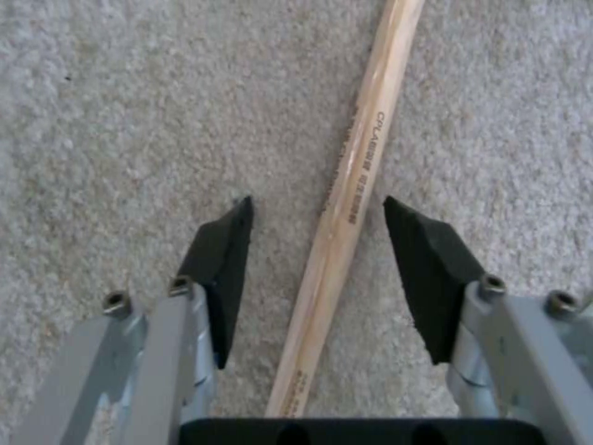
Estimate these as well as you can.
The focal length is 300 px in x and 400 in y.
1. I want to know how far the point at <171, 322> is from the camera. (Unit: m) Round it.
~0.07 m
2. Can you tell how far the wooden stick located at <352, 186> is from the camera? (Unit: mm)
~127 mm
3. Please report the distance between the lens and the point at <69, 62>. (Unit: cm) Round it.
~12 cm
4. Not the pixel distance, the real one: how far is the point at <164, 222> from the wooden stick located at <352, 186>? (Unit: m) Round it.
~0.08 m
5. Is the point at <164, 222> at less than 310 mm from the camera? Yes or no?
yes
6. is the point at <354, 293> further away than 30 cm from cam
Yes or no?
no
